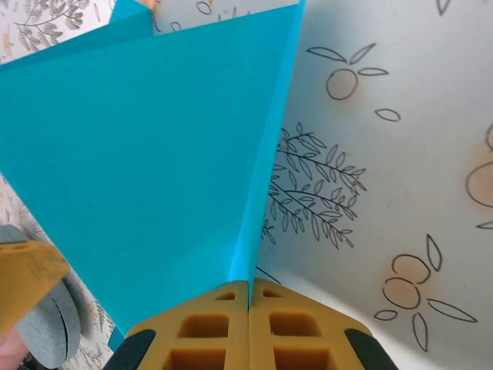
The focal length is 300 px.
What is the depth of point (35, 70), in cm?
8.2
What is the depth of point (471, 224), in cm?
6.9
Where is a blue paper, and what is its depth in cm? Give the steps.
Pixel: (137, 156)
Opposite edges: (19, 195), (272, 160)
Size in pixels = sqrt((272 - 19)^2 + (195 - 160)^2) = 255 px
Physical size ≈ 8.0 cm
Distance from the camera = focal length * physical size / size in pixels = 300 * 8.0 / 255 = 9.4 cm
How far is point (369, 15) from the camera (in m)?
0.073
